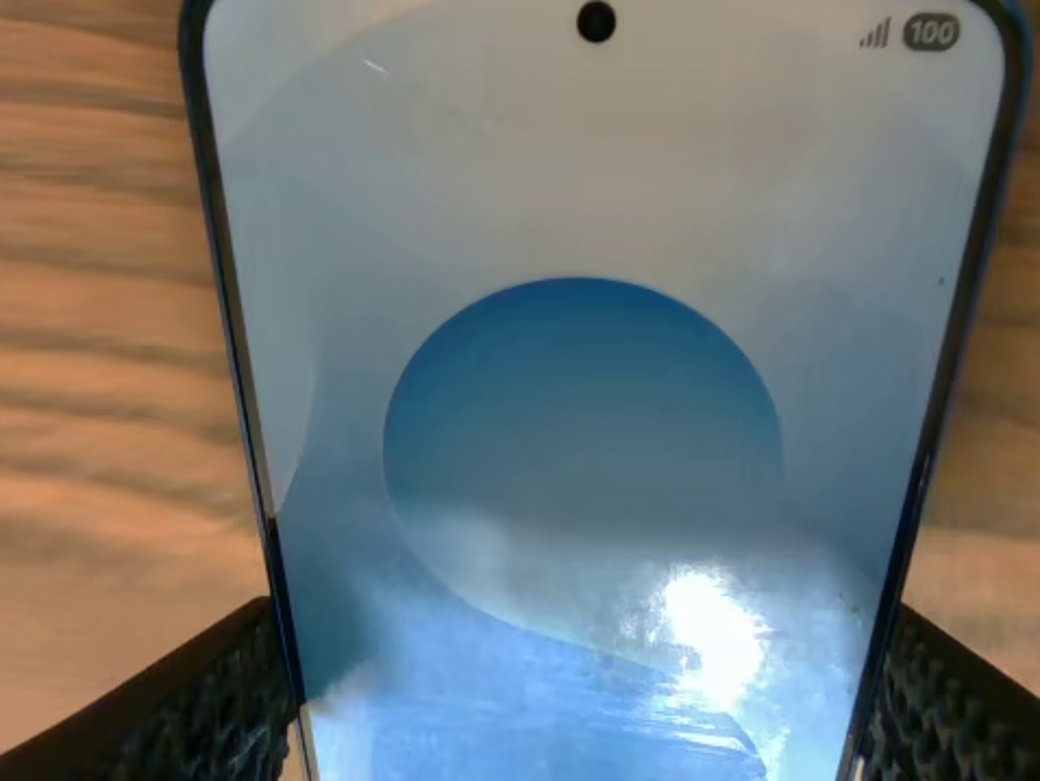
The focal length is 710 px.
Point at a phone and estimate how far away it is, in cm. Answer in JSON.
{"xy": [603, 218], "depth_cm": 6.6}
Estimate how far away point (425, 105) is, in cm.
6.3
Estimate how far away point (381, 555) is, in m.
0.081
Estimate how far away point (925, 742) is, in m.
0.078
